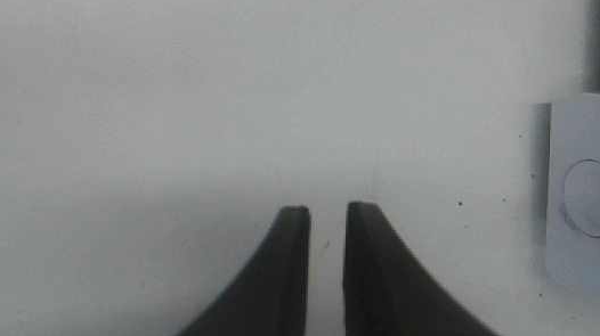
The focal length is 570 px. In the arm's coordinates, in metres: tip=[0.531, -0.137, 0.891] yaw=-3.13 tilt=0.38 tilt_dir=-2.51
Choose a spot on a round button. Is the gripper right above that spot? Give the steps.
Round button: at (592, 189)
Going straight down, the gripper lands at: (221, 120)
Offset right in the image ≈ 0.162 m
Offset up in the image ≈ -0.031 m
Image right, in the arm's axes = (cos(yaw), sin(yaw)) = (cos(-3.13), sin(-3.13)) = (-1.000, -0.012)
Image up, in the arm's axes = (-sin(yaw), cos(yaw)) = (0.012, -1.000)
Move = offset right * image right + offset up * image up = 0.162 * (-1.000, -0.012) + (-0.031) * (0.012, -1.000) = (-0.162, 0.029) m
Goal = tip + move = (0.531, -0.137) + (-0.162, 0.029) = (0.369, -0.108) m
Length of the move = sqrt((-0.162)^2 + 0.029^2) = 0.165 m
Lined up (within 0.02 m)? 0.165 >= 0.02, so no
